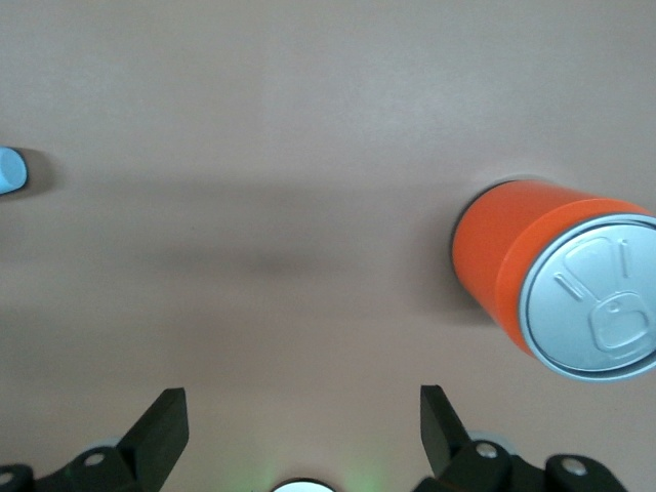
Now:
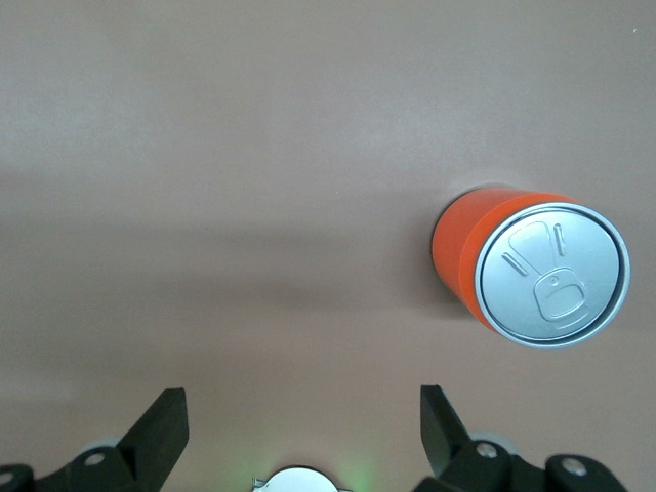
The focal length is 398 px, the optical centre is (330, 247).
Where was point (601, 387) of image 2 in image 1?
[629, 395]
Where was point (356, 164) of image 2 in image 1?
[366, 152]
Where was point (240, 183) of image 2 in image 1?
[229, 176]
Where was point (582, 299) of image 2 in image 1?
[646, 328]
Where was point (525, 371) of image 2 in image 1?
[548, 379]
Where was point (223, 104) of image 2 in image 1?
[207, 79]
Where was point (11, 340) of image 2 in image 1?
out of view
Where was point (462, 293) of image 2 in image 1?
[498, 313]
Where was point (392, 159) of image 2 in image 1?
[408, 146]
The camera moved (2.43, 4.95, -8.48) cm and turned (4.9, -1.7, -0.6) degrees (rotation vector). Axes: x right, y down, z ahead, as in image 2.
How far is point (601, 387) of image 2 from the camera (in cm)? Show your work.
Match in image 1: (629, 395)
Lens distortion: small
Without the rotation = (629, 395) rotated by (-4.9, 1.7, 0.6) degrees = (658, 443)
Disparity in x = 658 − 601 = 57 px
Pixels from centre = 658 − 330 = 328 px
Depth = (focal length × move right − pixels from centre × move ahead) ÷ disparity = (398 × 2.43 − 328 × (-8.48)) ÷ 57 = (967.14 − (-2781.44)) ÷ 57 = 3748.58 ÷ 57 = 65.8 cm
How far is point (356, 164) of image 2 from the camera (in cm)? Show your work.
Match in image 1: (366, 152)
Lens distortion: small
Without the rotation = (366, 152) rotated by (-4.9, 1.7, 0.6) degrees = (378, 188)
Disparity in y = 188 − 164 = 24 px
Pixels from centre = 188 − 247 = -59 px
Depth = (focal length × move down − pixels from centre × move ahead) ÷ disparity = (398 × 4.95 − (-59) × (-8.48)) ÷ 24 = (1970.1 − 500.32) ÷ 24 = 1469.78 ÷ 24 = 61.2 cm
